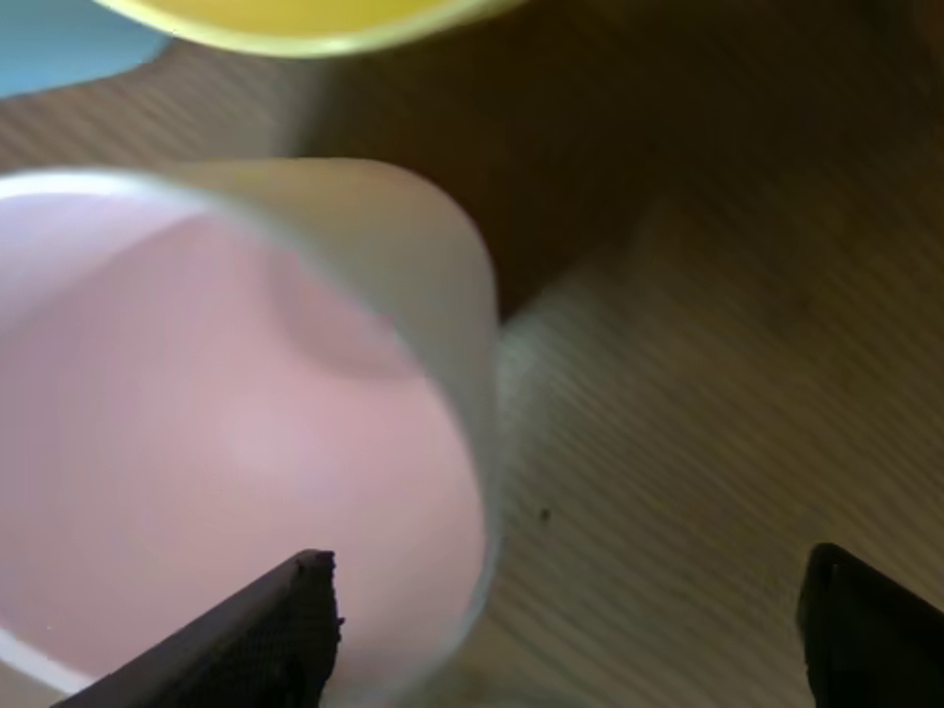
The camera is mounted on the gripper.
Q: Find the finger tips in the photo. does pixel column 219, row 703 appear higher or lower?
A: In the photo, pixel column 219, row 703 appears lower than the finger tips.
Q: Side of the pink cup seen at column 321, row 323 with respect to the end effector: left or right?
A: Hmm, left.
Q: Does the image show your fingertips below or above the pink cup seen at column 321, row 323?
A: The fingertips appear below the pink cup seen at column 321, row 323 in the image.
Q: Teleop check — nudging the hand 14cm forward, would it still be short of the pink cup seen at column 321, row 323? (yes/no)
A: no
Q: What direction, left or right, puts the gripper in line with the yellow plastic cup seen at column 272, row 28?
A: It's left for the yellow plastic cup seen at column 272, row 28.
